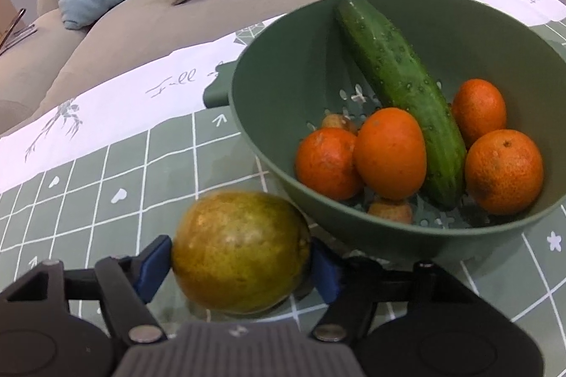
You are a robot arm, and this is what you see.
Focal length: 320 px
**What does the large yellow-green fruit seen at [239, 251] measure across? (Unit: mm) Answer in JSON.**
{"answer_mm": 54}

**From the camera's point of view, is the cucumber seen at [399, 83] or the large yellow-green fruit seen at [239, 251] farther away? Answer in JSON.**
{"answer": "cucumber"}

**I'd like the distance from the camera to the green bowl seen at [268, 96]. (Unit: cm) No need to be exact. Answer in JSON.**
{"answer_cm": 19}

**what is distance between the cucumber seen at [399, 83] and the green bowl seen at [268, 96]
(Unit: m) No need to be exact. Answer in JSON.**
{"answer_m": 0.08}

